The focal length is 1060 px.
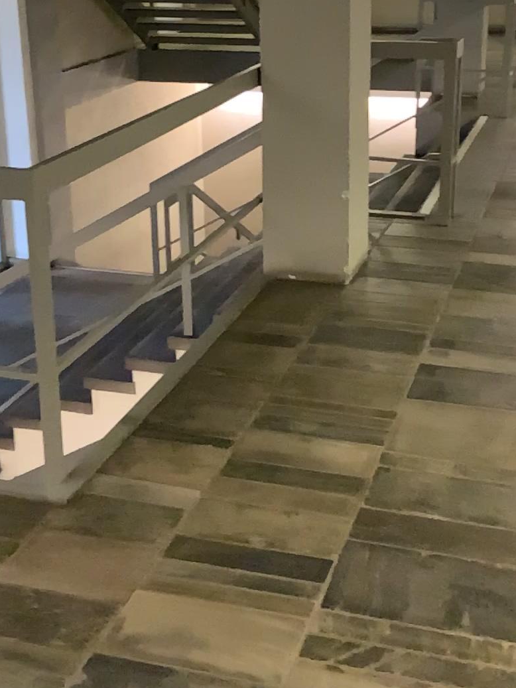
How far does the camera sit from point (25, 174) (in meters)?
2.70

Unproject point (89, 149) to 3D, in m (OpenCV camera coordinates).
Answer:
(-0.47, -0.54, 2.90)

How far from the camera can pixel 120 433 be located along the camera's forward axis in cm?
312

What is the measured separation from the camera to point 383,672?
88.4 inches

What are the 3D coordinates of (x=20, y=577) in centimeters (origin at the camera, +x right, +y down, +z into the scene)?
(-56, 54, 258)

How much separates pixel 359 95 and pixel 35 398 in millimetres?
1974

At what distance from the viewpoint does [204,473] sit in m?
3.02

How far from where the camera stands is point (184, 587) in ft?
8.31

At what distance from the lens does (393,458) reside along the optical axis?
3.06 m

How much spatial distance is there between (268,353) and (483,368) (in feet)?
2.42

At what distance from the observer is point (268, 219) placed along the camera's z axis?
4364mm

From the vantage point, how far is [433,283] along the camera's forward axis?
14.2ft

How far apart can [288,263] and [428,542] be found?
1.95m

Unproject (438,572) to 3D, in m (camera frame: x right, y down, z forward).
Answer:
(0.42, 0.53, 2.56)

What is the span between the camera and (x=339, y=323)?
3975mm
